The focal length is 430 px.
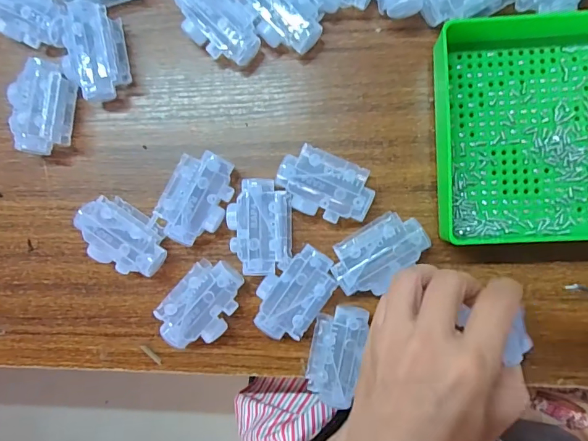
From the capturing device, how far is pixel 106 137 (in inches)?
13.31

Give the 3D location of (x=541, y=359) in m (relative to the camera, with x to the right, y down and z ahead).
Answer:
(0.180, 0.102, 0.316)

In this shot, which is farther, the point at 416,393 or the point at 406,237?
the point at 406,237

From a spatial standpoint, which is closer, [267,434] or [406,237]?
[406,237]

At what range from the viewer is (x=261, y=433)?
431 mm

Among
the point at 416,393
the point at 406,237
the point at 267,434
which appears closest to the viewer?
the point at 416,393

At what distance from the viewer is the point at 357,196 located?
303mm

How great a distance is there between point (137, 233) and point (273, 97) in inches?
5.72

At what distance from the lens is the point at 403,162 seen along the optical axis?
1.074ft

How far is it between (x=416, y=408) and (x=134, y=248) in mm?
214

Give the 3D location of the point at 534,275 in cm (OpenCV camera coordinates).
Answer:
(17.6, 4.0, 31.9)

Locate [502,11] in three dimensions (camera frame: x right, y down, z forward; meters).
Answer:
(0.153, -0.154, 0.323)

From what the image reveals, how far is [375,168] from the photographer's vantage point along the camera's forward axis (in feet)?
1.077

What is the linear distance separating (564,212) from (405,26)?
17.6 centimetres

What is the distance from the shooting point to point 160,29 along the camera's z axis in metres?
0.336

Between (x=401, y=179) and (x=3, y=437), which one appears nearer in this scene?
(x=401, y=179)

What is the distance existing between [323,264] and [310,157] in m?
0.077

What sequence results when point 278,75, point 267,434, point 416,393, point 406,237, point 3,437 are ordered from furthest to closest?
point 3,437 > point 267,434 > point 278,75 > point 406,237 > point 416,393

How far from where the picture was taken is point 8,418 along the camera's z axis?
1083 millimetres

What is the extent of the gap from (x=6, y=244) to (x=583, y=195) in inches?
17.24

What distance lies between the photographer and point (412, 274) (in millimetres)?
247

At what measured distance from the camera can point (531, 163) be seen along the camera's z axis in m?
0.308

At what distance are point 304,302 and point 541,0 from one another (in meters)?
0.268
